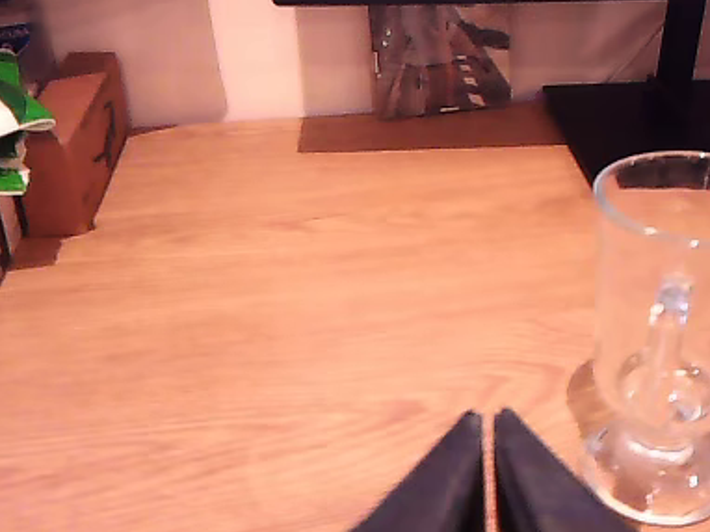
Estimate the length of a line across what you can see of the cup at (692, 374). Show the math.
True size ≈ 12.4 cm
Edge pixels: (686, 523), (703, 153)
Apparent size = sqrt((703 - 686)^2 + (523 - 153)^2) = 370 px
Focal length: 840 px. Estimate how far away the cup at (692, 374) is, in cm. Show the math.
Distance from the camera = focal length * true size / apparent size = 840 * 12.4 / 370 = 28.2 cm
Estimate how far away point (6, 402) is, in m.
0.326
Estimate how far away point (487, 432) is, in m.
0.280
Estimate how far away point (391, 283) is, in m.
0.406
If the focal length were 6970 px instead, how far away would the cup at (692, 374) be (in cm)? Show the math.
Distance from the camera = focal length * true size / apparent size = 6970 * 12.4 / 370 = 233.6 cm
